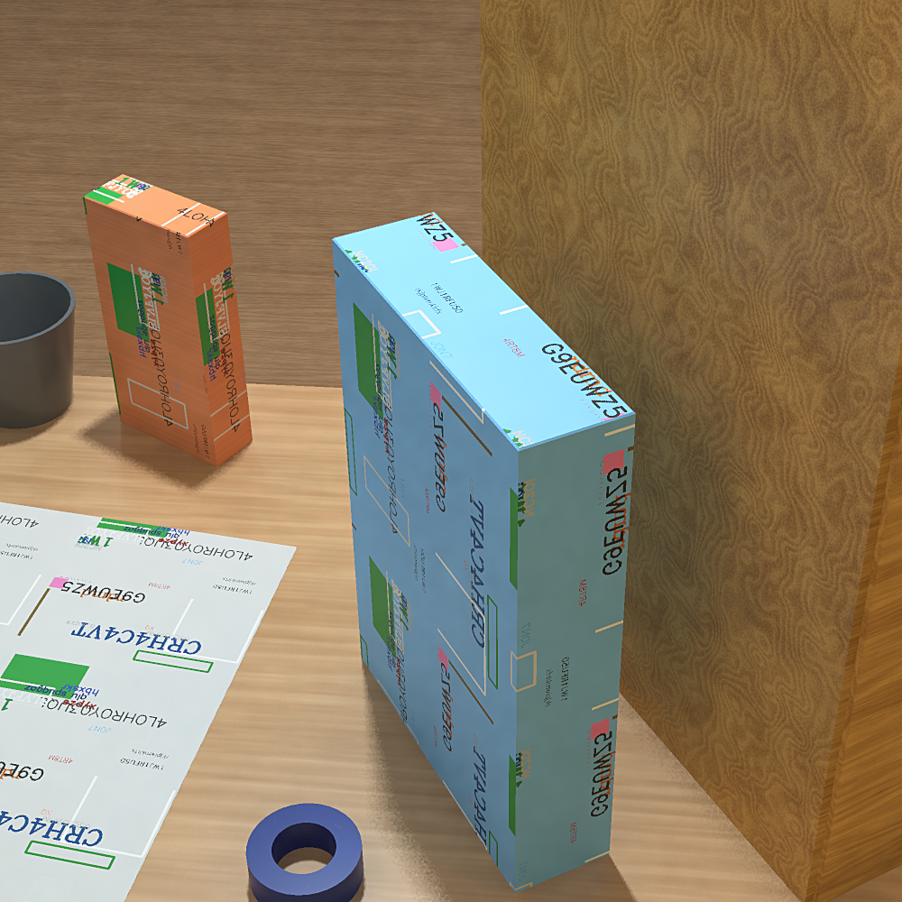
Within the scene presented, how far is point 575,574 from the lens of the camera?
72.2 cm

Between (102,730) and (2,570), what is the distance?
0.157 m

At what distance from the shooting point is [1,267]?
2.594m

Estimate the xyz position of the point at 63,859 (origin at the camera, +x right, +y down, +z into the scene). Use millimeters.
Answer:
(-196, 206, 856)

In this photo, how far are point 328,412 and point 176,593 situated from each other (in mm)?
198

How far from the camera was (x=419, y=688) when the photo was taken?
879 millimetres

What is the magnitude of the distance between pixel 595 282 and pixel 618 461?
15.2 cm

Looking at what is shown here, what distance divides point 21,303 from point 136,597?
270 millimetres

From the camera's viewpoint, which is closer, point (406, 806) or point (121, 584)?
point (406, 806)

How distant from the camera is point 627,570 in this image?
2.906 feet

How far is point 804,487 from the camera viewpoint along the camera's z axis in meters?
0.712

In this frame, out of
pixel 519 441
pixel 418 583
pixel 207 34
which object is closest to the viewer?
pixel 519 441

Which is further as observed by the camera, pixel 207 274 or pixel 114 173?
pixel 114 173

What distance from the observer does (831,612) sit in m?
0.723

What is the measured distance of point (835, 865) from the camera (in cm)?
81.1

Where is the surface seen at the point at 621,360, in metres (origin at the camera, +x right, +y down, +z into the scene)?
(0.082, -0.044, 0.822)

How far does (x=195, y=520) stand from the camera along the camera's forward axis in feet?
3.499
